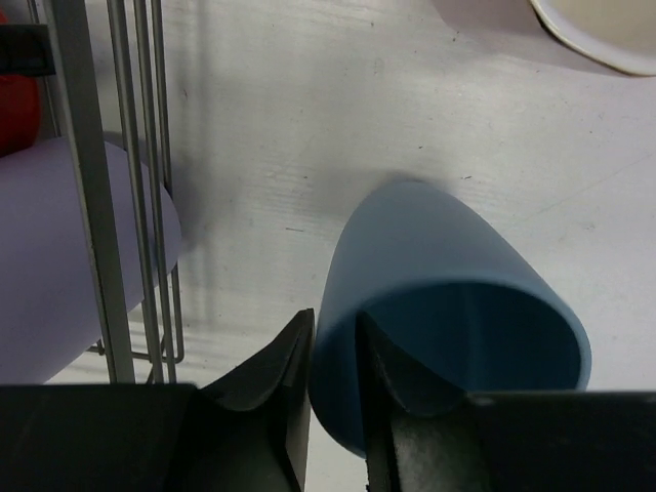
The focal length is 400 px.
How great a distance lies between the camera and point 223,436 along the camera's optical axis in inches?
1.77

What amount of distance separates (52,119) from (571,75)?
0.760 ft

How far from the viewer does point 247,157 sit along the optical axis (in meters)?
0.19

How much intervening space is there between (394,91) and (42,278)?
0.15 meters

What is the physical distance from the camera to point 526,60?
6.64 inches

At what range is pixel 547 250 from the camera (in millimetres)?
210

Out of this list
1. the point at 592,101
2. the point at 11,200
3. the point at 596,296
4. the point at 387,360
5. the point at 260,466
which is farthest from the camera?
the point at 596,296

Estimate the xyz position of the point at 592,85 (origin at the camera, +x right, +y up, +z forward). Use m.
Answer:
(0.111, 0.072, 0.172)

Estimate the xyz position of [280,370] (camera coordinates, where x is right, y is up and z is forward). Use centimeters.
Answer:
(-1.2, -2.5, 8.4)

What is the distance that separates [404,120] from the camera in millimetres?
182

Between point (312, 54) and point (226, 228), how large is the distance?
94 millimetres

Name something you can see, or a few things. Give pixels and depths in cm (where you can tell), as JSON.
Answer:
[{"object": "light blue cup", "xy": [441, 256], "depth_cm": 10.6}, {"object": "pale pink cup", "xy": [600, 31]}, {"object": "rack", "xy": [92, 185], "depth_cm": 8.4}]

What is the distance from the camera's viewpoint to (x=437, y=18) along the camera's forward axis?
6.39 inches

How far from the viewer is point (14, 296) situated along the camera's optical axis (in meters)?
0.11

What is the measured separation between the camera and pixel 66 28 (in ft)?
0.24

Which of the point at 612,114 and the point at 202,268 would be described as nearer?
the point at 612,114

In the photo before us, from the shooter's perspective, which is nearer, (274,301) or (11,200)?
(11,200)

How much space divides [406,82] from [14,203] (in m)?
0.15
